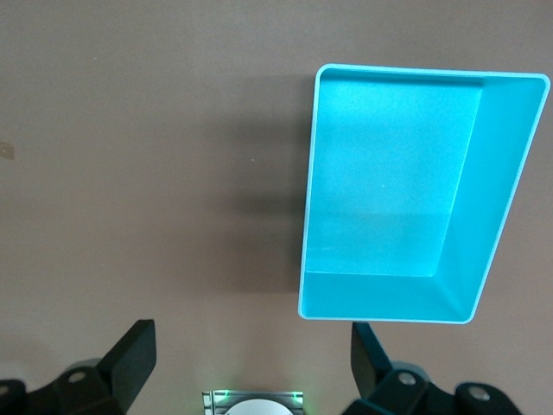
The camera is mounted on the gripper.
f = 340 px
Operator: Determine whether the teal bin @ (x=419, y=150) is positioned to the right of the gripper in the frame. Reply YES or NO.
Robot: YES
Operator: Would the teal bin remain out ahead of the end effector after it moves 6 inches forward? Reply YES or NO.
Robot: YES
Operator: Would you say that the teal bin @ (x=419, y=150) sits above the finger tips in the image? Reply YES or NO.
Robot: YES
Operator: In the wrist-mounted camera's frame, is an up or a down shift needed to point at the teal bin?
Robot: up
